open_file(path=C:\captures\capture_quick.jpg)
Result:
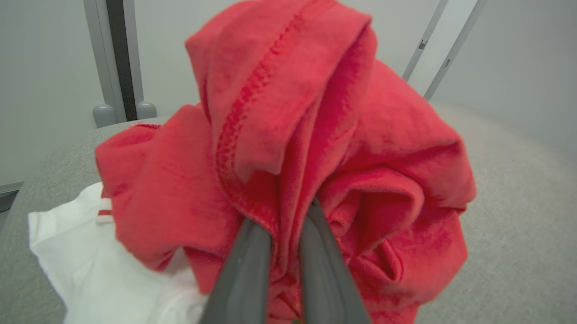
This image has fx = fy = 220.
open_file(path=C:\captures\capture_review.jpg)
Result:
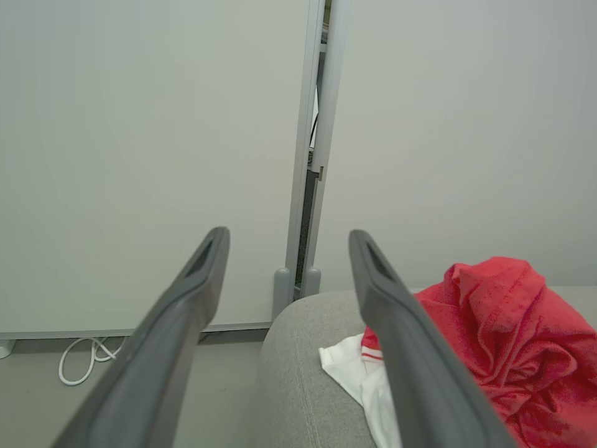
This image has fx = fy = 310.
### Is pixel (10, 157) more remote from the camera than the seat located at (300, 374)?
yes

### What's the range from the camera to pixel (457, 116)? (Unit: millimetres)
Around 716 mm.

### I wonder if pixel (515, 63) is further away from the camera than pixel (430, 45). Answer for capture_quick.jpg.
no

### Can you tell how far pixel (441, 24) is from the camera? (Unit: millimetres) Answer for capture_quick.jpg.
That's 846 mm.

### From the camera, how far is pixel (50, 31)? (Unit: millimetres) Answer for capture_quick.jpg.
Looks like 343 mm.

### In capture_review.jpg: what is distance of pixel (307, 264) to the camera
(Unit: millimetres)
786 mm, roughly.

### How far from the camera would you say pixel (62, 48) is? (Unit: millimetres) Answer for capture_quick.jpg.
Looks like 366 mm.

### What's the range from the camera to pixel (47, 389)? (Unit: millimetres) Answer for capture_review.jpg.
That's 647 mm.

